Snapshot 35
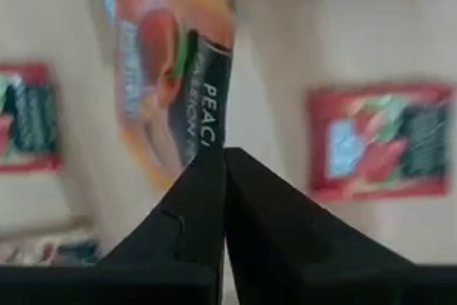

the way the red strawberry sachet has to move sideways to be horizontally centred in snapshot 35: left.
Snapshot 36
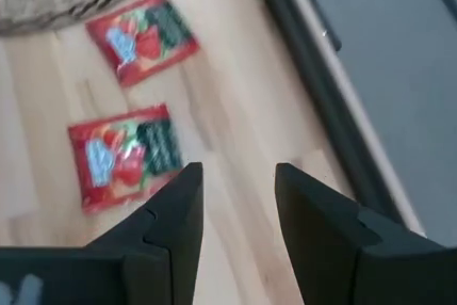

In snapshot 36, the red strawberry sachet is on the left.
